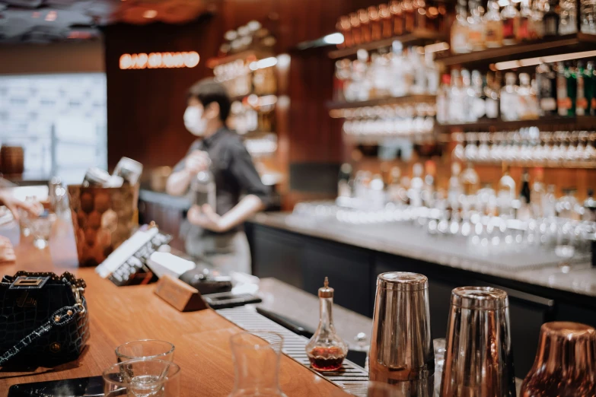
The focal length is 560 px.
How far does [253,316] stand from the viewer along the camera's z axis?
1518 millimetres

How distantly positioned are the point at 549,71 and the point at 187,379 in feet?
9.99

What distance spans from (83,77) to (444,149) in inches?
311

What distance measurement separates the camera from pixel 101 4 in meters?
6.74

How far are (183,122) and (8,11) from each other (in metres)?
2.67

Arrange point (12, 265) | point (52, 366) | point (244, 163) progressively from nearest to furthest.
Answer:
point (52, 366) → point (12, 265) → point (244, 163)

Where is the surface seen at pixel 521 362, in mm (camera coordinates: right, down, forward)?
(994, 731, 2492)

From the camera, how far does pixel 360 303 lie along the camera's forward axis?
3.51 m

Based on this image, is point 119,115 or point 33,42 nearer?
point 119,115

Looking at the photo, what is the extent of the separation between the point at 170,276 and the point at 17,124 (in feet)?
32.8

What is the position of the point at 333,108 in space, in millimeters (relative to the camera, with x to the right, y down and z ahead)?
(304, -782, 4848)

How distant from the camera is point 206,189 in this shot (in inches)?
109

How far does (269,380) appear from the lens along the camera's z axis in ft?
2.43

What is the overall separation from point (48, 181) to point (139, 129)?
1.50 metres

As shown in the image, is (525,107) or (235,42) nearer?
(525,107)

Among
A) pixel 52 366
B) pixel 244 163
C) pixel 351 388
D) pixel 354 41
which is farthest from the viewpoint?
pixel 354 41

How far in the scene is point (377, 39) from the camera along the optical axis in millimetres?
4285

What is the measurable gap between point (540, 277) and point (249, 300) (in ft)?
4.95

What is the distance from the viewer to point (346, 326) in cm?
160

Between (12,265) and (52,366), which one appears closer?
(52,366)

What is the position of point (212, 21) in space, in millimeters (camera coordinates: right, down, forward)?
(-1111, -2307, 7285)

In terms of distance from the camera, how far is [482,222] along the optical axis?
3461 millimetres

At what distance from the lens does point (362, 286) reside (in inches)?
138
